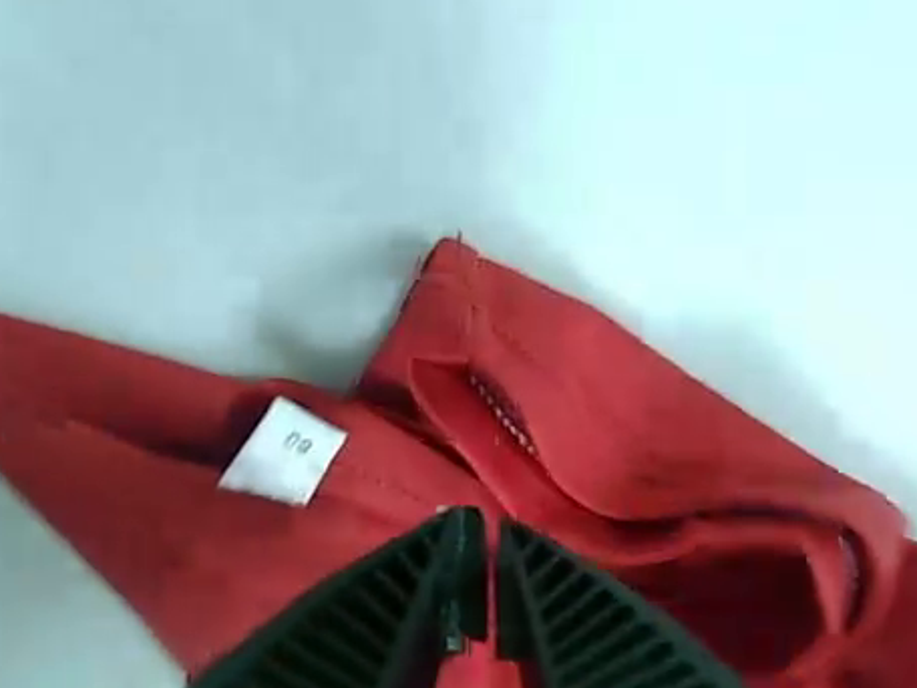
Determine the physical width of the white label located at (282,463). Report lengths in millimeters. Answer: 15mm
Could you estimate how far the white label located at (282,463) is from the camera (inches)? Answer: 6in
